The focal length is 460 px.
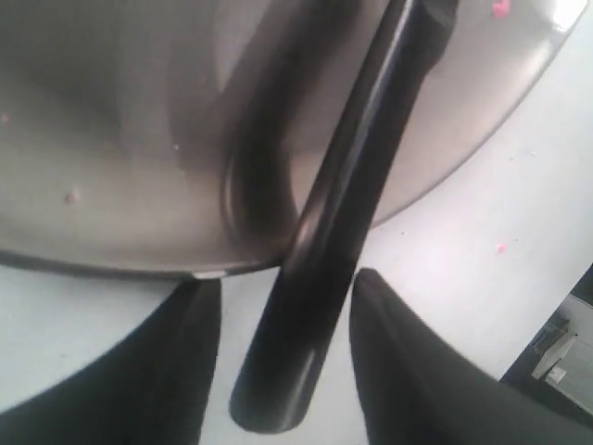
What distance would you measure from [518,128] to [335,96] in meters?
0.14

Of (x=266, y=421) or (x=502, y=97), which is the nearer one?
(x=266, y=421)

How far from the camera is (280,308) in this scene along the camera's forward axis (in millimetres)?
114

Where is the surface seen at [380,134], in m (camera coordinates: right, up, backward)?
(0.021, 0.016, -0.112)

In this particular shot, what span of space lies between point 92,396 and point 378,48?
95 millimetres

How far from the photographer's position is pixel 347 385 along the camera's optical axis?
0.22 m

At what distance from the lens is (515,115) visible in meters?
0.22

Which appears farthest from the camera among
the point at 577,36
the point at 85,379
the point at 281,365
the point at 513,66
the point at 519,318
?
the point at 519,318

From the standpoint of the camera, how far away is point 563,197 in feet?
1.00

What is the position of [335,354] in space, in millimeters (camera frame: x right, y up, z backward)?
(18, -69, -206)

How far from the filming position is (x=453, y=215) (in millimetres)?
221

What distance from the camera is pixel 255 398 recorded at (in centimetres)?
11.5

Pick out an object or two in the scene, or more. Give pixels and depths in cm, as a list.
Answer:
- black knife (353, 185): 11.1 cm

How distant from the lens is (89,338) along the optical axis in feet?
0.39

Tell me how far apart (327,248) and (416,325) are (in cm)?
3.0

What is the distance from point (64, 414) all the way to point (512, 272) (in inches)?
11.51

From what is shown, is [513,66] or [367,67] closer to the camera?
[367,67]

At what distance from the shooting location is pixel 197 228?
4.40 inches
